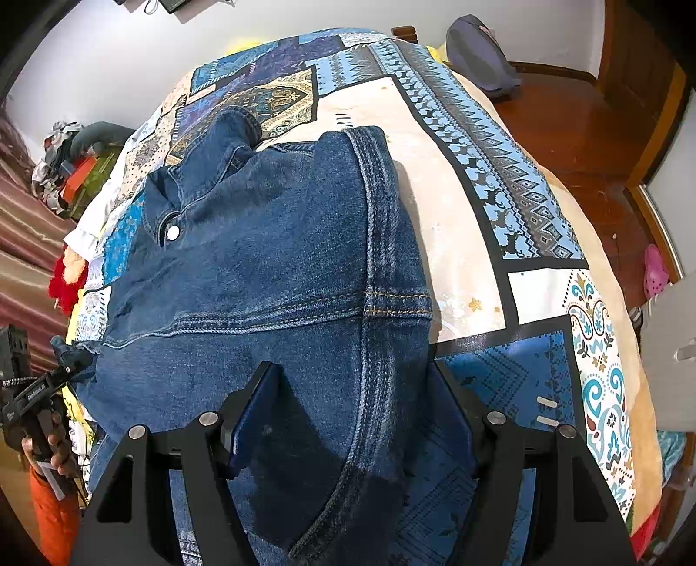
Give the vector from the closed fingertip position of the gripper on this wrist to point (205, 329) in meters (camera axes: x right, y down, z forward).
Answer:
(-0.081, -0.017, 0.001)

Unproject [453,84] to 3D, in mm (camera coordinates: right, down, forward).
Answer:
(120, -247, 227)

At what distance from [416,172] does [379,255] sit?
80 millimetres

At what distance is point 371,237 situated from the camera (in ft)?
0.358

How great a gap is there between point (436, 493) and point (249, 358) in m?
0.112

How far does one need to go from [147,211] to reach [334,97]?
0.875ft

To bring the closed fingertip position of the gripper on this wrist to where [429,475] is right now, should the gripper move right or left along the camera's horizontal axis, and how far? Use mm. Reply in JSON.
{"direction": "right", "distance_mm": 36}

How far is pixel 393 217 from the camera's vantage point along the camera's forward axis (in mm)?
112

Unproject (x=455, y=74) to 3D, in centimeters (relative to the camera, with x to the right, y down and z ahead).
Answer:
(13.7, -28.9, 24.3)

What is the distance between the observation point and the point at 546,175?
6.42 inches

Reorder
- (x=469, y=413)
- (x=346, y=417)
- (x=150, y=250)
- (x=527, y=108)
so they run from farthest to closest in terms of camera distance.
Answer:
(x=527, y=108)
(x=150, y=250)
(x=346, y=417)
(x=469, y=413)

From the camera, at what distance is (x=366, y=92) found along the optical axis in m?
0.237

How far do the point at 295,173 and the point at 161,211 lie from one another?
0.690ft

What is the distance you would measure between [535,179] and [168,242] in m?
0.359

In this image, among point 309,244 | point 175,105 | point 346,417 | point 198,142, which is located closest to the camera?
point 346,417

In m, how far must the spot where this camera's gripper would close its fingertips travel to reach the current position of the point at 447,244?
0.079

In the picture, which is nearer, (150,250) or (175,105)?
(150,250)

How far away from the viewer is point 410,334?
10.9 cm

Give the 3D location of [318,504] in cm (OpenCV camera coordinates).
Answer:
(-1.4, 8.8, 8.5)

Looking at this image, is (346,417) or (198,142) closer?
(346,417)

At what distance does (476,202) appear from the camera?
0.136 metres

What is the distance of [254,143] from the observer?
0.223m

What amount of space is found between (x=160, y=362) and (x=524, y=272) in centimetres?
21.5

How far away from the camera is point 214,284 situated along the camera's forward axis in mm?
141

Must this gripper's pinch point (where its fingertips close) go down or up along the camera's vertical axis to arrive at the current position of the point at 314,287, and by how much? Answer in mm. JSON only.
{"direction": "up", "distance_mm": 39}

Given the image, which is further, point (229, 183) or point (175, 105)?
point (175, 105)

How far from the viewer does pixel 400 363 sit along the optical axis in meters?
0.104
